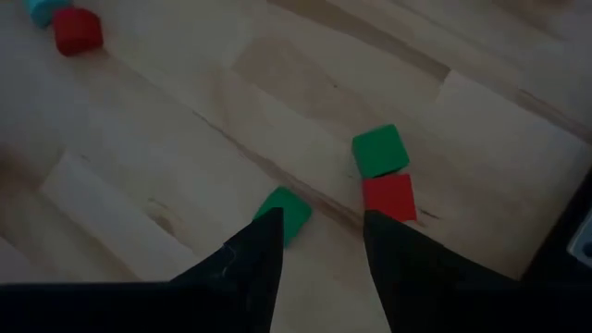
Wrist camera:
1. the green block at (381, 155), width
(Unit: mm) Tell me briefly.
The green block at (381, 155) is approximately 32 millimeters in width.
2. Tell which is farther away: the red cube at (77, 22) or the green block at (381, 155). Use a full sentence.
Comparing the green block at (381, 155) and the red cube at (77, 22), the more distant object is the red cube.
